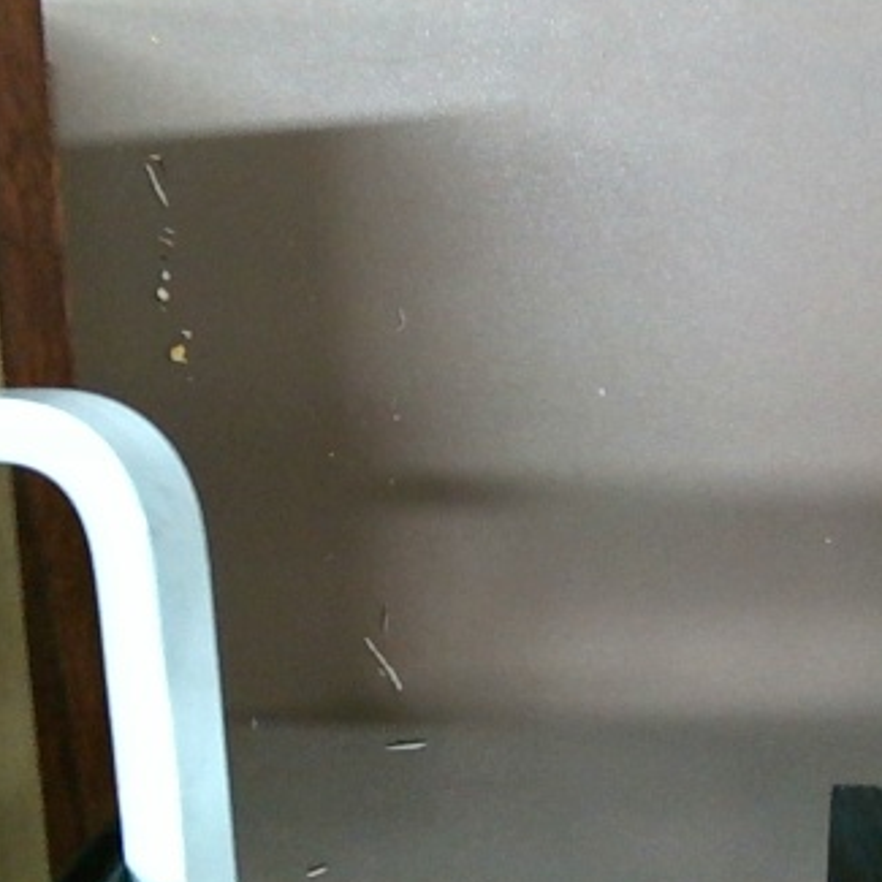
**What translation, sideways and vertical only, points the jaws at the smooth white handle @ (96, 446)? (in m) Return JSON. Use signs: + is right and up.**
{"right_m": -0.045, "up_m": 0.062}

